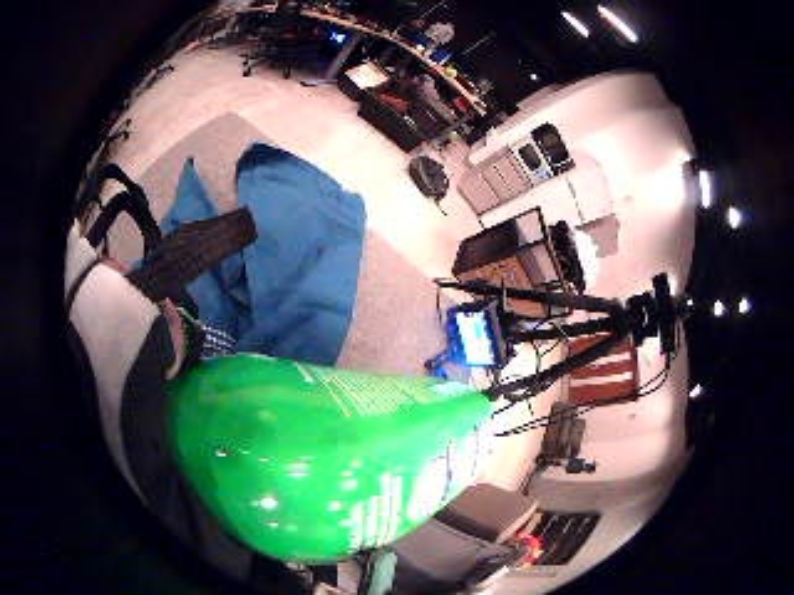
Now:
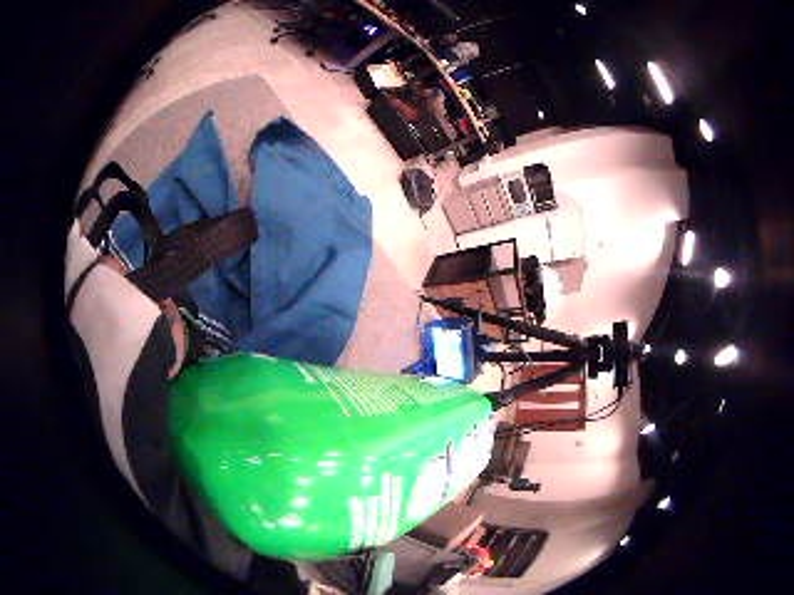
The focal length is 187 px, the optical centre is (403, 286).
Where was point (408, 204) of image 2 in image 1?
[421, 194]
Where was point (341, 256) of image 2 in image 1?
[329, 254]
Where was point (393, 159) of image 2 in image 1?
[396, 154]
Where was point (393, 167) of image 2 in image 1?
[398, 161]
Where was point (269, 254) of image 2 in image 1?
[262, 266]
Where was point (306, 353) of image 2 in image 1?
[304, 353]
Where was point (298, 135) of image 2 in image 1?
[277, 153]
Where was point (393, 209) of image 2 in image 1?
[403, 202]
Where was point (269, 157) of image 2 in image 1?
[248, 182]
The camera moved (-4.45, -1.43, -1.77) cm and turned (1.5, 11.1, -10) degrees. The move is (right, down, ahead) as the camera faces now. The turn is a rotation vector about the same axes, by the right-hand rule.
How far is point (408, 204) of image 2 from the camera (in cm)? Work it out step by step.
In image 1: (421, 194)
Lens distortion: small
Corrected for the turn = (421, 194) rotated by (-1.5, -11.1, 10) degrees = (400, 202)
Shift in x = 400 − 408 = -8 px, too small to triangulate
Depth ≈ 139.3 cm
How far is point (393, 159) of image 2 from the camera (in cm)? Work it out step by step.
In image 1: (396, 154)
Lens distortion: too large to triangulate
Depth ≈ 133.9 cm
